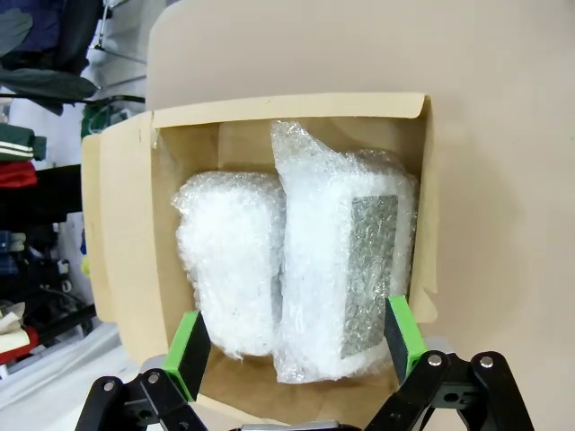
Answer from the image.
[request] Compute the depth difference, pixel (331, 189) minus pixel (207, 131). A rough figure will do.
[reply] around -0.09 m
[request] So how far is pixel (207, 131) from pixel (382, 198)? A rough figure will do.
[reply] around 0.16 m
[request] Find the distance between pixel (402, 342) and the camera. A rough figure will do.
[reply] around 0.11 m
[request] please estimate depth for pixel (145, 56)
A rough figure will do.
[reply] around 1.40 m
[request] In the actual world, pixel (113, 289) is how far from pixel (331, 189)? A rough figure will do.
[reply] around 0.26 m
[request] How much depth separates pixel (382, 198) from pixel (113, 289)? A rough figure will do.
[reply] around 0.12 m
